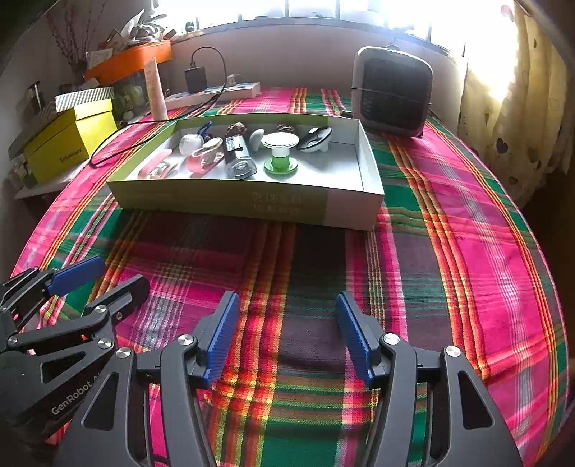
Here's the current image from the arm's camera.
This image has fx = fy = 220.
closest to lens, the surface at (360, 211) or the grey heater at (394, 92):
The surface at (360, 211).
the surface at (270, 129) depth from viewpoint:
0.245 meters.
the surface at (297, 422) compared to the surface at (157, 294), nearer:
The surface at (297, 422).
